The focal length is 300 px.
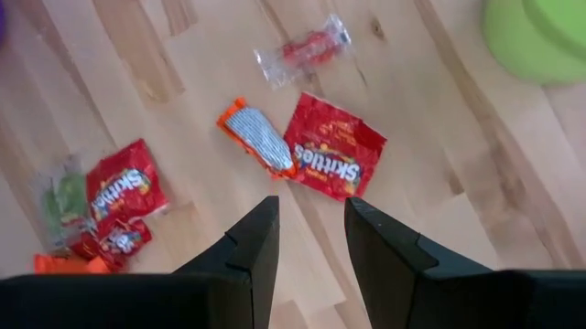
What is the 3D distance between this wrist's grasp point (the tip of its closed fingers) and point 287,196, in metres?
0.158

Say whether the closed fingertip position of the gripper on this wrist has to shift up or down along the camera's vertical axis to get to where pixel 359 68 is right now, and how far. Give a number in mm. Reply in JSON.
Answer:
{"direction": "up", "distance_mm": 99}

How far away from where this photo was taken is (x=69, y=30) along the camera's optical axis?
28.1 cm

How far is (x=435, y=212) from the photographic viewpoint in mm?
252

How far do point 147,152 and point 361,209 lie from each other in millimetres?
246

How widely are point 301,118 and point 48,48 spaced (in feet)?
0.839

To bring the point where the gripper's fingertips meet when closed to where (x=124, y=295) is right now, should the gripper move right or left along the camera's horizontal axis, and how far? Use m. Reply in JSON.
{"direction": "left", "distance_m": 0.030}

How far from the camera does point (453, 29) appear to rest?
9.50 inches

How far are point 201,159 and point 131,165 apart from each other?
65 millimetres

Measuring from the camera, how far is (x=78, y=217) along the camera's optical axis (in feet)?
0.903

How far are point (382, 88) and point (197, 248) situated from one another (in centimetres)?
22.1

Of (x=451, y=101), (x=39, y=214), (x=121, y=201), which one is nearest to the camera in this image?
(x=451, y=101)

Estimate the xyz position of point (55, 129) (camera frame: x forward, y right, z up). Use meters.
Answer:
(0.289, -0.232, 0.033)

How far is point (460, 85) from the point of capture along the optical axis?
0.243 m

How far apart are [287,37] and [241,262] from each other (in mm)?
234

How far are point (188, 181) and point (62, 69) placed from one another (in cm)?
16.5

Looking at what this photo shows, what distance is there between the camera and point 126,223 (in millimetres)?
271

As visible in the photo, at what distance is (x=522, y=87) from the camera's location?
238 mm

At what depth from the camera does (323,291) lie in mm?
268

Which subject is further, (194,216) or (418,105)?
(194,216)

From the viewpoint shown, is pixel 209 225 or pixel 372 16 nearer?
pixel 372 16

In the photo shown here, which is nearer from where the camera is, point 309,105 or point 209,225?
point 309,105

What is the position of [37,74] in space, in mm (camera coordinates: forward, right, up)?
(287, -248, 86)

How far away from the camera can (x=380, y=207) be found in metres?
0.258

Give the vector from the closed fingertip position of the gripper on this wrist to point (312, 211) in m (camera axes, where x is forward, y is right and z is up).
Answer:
(0.155, 0.008, -0.025)

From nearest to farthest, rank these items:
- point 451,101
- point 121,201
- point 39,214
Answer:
point 451,101 < point 121,201 < point 39,214

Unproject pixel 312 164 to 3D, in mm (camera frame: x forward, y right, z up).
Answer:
(256, 18, -1)
